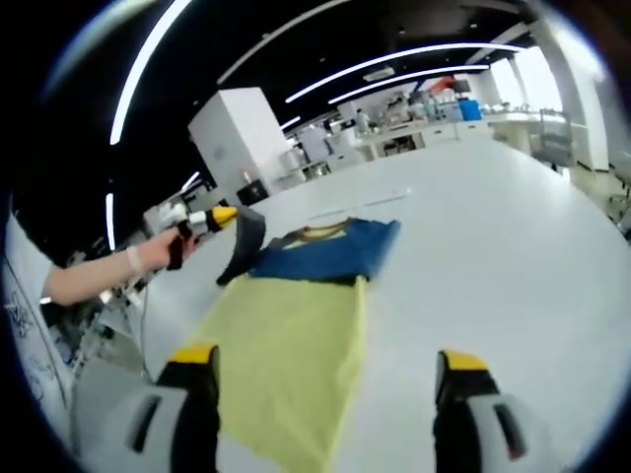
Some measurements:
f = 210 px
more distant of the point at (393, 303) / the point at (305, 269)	the point at (305, 269)
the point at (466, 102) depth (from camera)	1446 mm
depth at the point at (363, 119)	4945 mm
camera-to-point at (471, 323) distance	150 mm
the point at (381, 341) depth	187 mm
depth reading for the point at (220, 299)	401 mm
